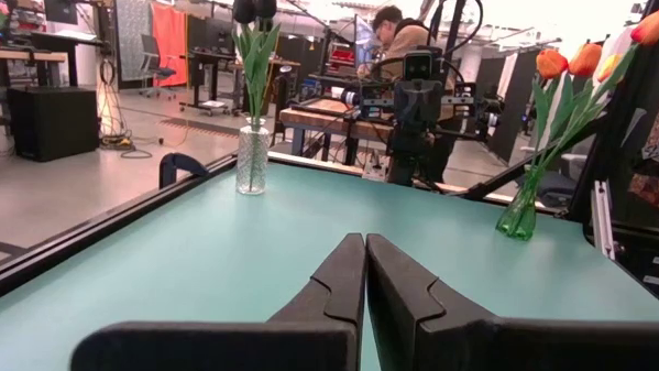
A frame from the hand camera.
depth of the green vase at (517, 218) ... 0.629 metres
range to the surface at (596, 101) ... 0.551 metres
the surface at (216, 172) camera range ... 0.709 metres
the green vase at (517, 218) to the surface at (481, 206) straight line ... 0.118 metres
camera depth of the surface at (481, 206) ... 0.745 metres
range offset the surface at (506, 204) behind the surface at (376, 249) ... 0.671 metres
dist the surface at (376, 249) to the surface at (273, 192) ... 0.587 metres
